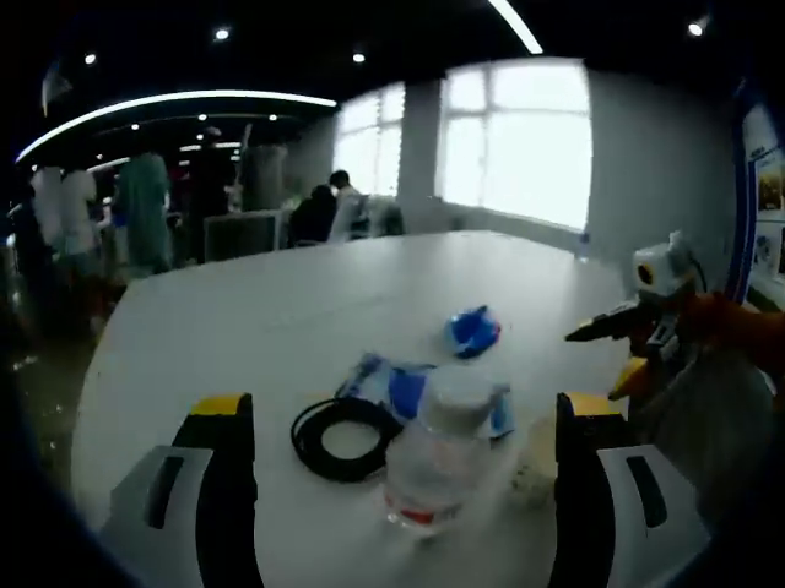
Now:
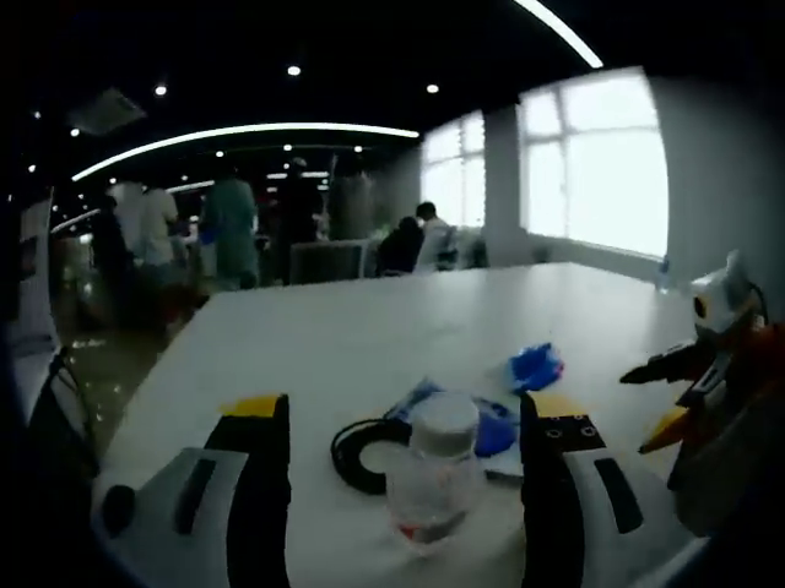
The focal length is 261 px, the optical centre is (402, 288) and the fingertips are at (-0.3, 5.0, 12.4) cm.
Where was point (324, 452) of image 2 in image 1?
[285, 442]
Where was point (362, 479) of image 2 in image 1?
[328, 466]
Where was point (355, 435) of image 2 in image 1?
[313, 419]
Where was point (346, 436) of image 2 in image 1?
[304, 422]
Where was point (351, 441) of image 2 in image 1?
[310, 426]
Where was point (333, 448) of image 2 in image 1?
[293, 437]
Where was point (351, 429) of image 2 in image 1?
[308, 413]
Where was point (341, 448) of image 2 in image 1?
[302, 436]
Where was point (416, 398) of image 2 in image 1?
[365, 372]
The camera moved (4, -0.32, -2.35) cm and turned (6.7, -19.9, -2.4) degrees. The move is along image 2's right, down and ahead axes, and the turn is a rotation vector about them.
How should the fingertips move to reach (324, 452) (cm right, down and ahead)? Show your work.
Same point in image 1: (285, 442)
Lens distortion: too large to triangulate
Estimated depth: about 25.5 cm
Right of the camera: about -9.3 cm
Down from the camera: about 19.7 cm
Offset = (right, down, depth) - fingertips = (-9.3, 19.7, 25.5) - (-0.3, 5.0, 12.4) = (-9.0, 14.7, 13.1) cm
Between the fingers? no
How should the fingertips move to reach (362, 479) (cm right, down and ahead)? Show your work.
Same point in image 1: (328, 466)
Lens distortion: too large to triangulate
Estimated depth: about 21.3 cm
Right of the camera: about -4.1 cm
Down from the camera: about 19.8 cm
Offset = (right, down, depth) - fingertips = (-4.1, 19.8, 21.3) - (-0.3, 5.0, 12.4) = (-3.8, 14.8, 8.9) cm
Between the fingers? no
